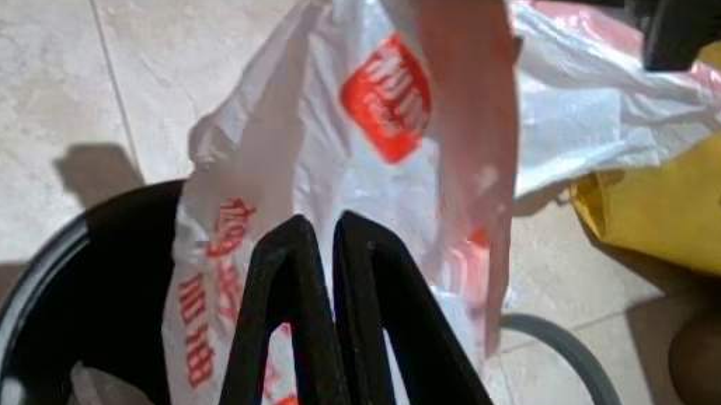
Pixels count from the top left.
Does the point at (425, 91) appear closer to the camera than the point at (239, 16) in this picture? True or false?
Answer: True
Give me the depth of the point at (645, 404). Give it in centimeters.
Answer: Approximately 94.0 cm
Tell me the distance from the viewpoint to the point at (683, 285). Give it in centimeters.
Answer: Approximately 101.0 cm
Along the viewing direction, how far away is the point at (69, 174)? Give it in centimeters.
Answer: Approximately 73.7 cm
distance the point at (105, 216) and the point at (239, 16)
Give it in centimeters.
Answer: Approximately 45.6 cm
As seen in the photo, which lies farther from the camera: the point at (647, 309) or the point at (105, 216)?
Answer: The point at (647, 309)
